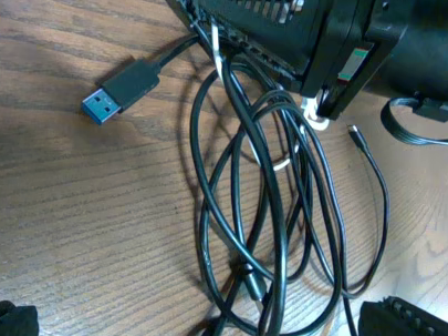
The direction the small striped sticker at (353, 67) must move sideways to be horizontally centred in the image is left.
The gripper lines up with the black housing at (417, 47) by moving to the right.
